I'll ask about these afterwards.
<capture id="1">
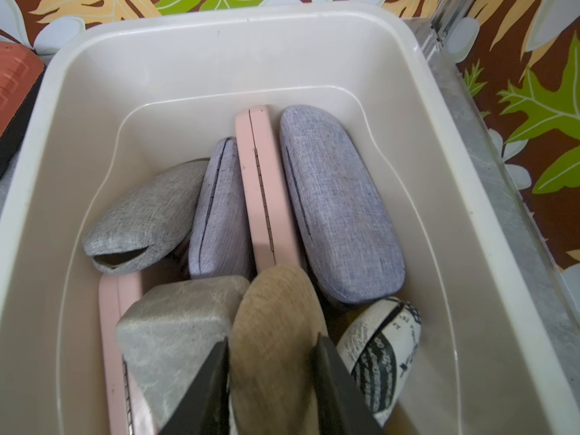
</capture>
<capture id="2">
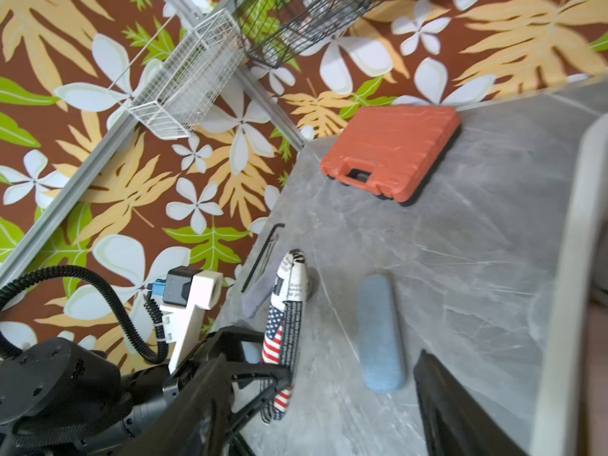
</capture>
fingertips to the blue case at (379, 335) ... 31 cm
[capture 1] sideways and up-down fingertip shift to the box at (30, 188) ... 12 cm to the left; 5 cm up
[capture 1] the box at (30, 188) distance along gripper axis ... 5 cm
